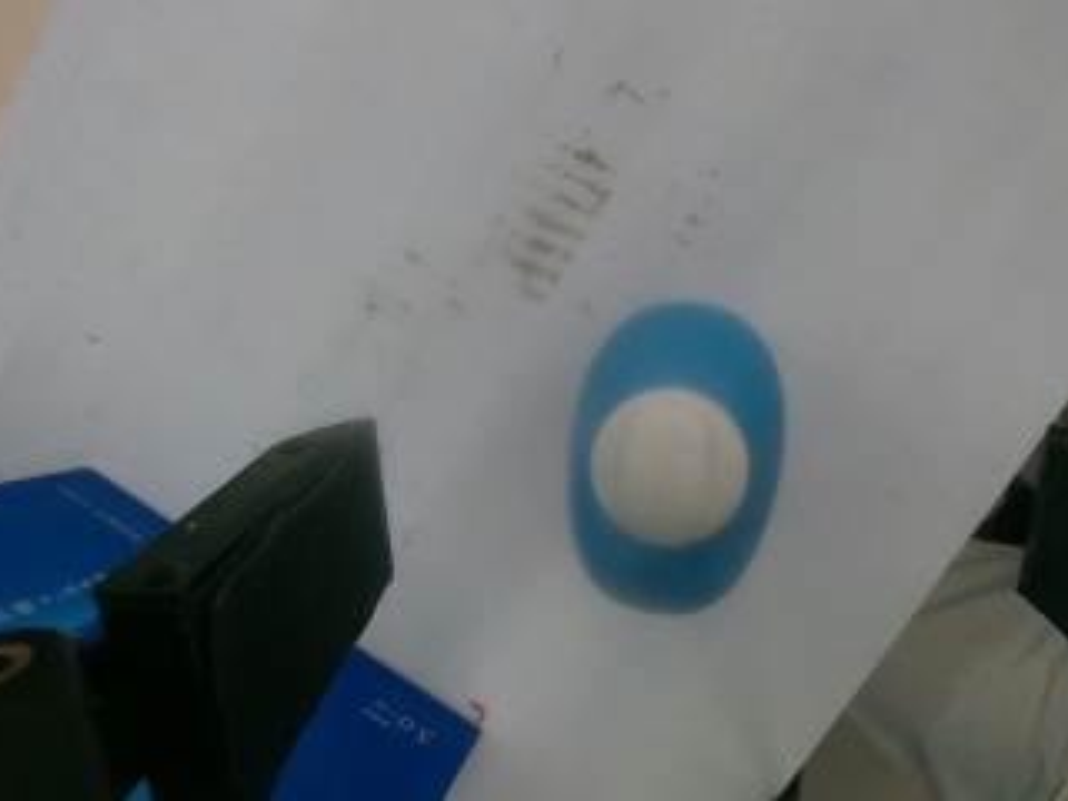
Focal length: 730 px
Tell me if the white cap located at (669, 465) would slide into a 5 cm opening without touching the sides.
yes
Camera-to-white cap located at (669, 465) range (centimeters)?
approx. 14.3 cm
